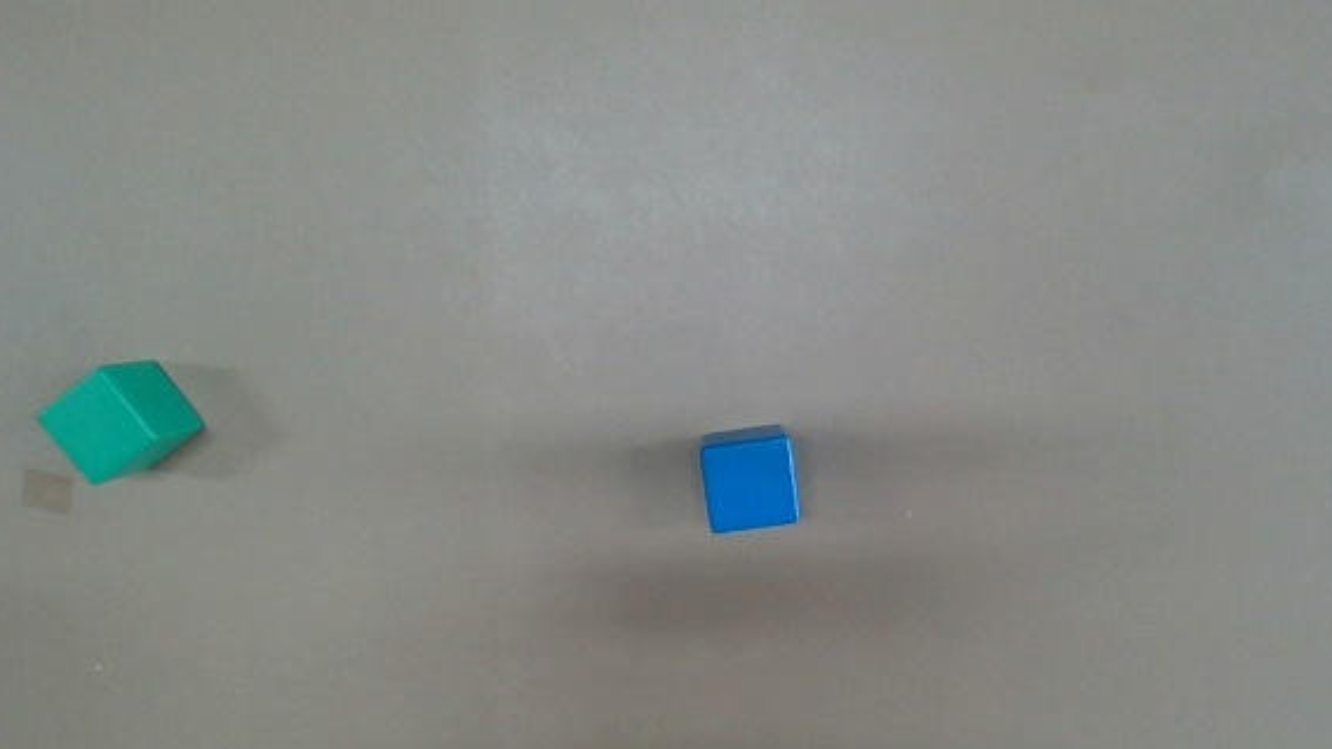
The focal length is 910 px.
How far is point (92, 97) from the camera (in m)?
0.514
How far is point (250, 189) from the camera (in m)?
0.522
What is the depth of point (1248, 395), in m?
0.538
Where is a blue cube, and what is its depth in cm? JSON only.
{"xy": [748, 477], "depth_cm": 50.3}
